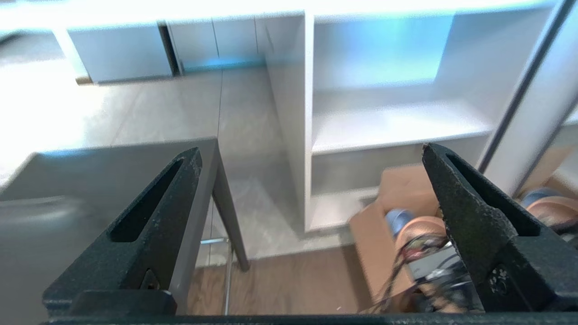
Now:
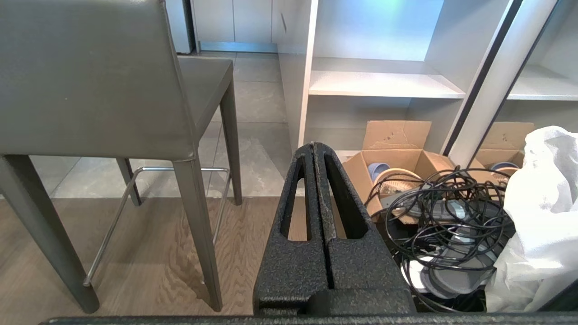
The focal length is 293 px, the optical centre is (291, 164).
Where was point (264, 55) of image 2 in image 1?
[252, 68]
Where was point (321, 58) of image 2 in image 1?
[320, 94]
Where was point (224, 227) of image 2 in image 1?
[233, 304]
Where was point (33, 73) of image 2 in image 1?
out of view
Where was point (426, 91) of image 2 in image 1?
[447, 130]
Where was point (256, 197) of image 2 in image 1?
[263, 257]
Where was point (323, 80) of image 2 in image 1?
[326, 132]
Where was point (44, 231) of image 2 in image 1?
out of view
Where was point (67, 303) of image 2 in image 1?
out of view
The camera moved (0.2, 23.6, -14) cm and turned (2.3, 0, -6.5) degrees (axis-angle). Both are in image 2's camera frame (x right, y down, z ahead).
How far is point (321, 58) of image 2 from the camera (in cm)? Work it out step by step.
Match in image 1: (320, 94)
Lens distortion: small
Corrected for the turn = (320, 94) rotated by (-2.3, 0, 6.5) degrees = (327, 110)
Disparity in y = 110 − 58 = 52 px
Pixels from centre = 110 − 164 = -54 px
Depth = (focal length × move down − pixels from centre × move ahead) / disparity = (293 × 23.6 − (-54) × (-14)) / 52 = (6914.8 − 756) / 52 = 6158.8 / 52 = 118.4 cm
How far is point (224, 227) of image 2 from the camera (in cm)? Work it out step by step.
Match in image 1: (233, 304)
Lens distortion: small
Corrected for the turn = (233, 304) rotated by (-2.3, 0, 6.5) degrees = (215, 311)
Disparity in y = 311 − 227 = 84 px
Pixels from centre = 311 − 164 = 147 px
Depth = (focal length × move down − pixels from centre × move ahead) / disparity = (293 × 23.6 − 147 × (-14)) / 84 = (6914.8 − (-2058)) / 84 = 8972.8 / 84 = 106.8 cm
